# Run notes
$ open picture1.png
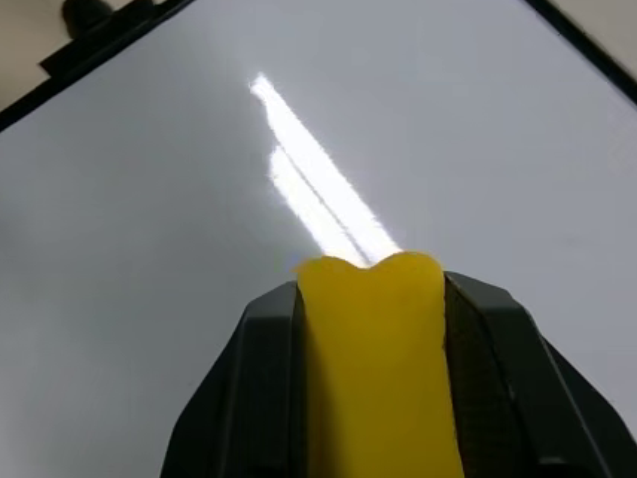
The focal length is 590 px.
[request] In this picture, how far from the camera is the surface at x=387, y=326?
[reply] about 0.094 m
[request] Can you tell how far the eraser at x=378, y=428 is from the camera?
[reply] about 0.087 m
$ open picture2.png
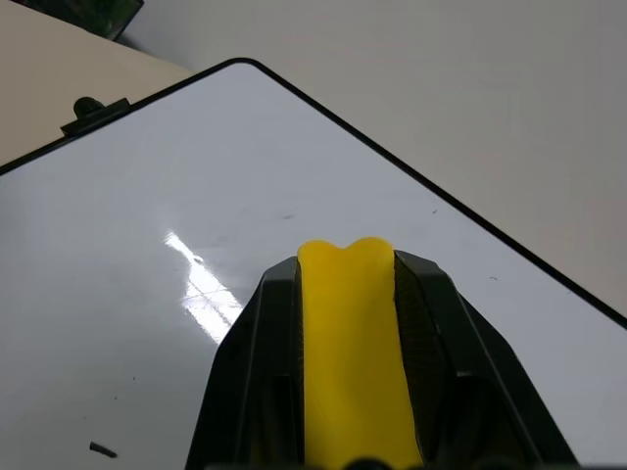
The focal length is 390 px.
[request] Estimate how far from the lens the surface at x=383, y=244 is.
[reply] about 0.105 m
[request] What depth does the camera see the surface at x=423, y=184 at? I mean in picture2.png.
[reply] about 0.158 m
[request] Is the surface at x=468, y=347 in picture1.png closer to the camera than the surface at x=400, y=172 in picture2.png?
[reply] yes
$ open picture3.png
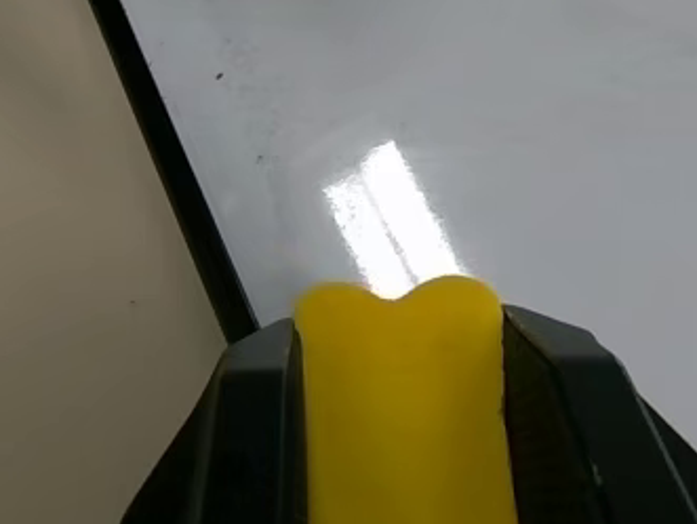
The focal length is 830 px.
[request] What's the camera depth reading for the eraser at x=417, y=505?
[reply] about 0.083 m
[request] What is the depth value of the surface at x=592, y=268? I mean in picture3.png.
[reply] about 0.126 m
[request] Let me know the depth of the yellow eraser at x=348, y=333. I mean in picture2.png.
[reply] about 0.091 m
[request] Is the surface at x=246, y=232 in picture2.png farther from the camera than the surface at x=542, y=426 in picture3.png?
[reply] yes
